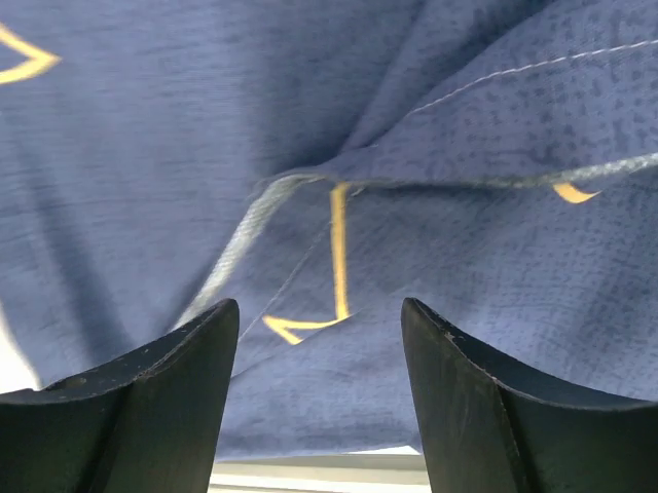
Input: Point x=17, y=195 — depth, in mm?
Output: 183 mm
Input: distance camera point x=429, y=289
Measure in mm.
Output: 151 mm
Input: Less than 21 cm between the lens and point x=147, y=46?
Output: yes
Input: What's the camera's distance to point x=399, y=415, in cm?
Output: 20.1 cm
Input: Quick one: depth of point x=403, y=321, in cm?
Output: 14.8 cm
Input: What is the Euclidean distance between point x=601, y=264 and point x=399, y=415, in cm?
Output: 11.9 cm
